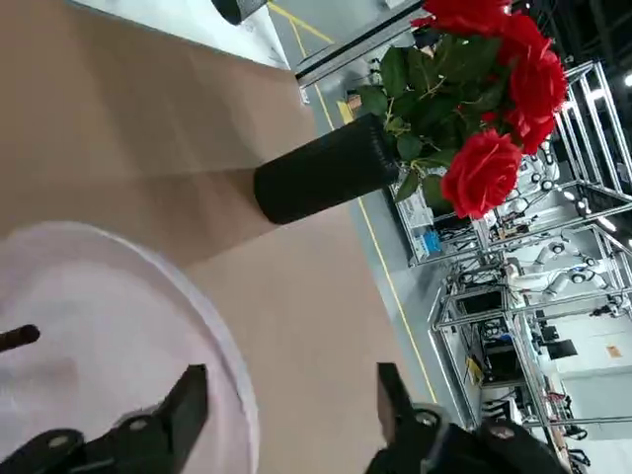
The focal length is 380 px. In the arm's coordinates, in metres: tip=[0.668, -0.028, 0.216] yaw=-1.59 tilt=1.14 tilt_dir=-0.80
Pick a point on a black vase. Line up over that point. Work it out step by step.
Black vase: at (326, 170)
Going straight down, the gripper lands at: (240, 382)
Offset right in the picture ≈ 0.183 m
Offset up in the picture ≈ 0.307 m
Picture right, in the arm's axes = (cos(yaw), sin(yaw)) = (cos(-1.59), sin(-1.59)) = (-0.019, -1.000)
Picture up, in the arm's axes = (-sin(yaw), cos(yaw)) = (1.000, -0.019)
Move = offset right × picture right + offset up × picture up = 0.183 × (-0.019, -1.000) + 0.307 × (1.000, -0.019) = (0.304, -0.189) m
New position = tip + move = (0.668, -0.028) + (0.304, -0.189) = (0.972, -0.217) m
Length of the move = √(0.304² + (-0.189)²) = 0.358 m
Lined up already (within 0.02 m)? 0.358 ≥ 0.02, so no
